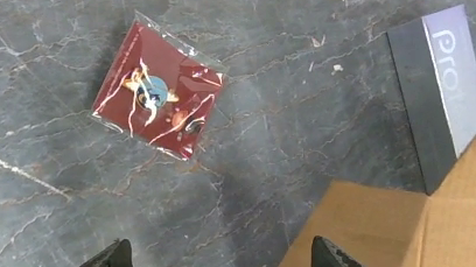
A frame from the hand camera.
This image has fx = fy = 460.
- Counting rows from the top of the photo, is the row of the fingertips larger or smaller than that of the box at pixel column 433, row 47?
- Larger
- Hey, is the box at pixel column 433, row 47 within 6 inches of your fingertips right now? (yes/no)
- No
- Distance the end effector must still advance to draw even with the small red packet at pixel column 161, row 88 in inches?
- 5.8 inches
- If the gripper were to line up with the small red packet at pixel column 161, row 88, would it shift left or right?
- Left
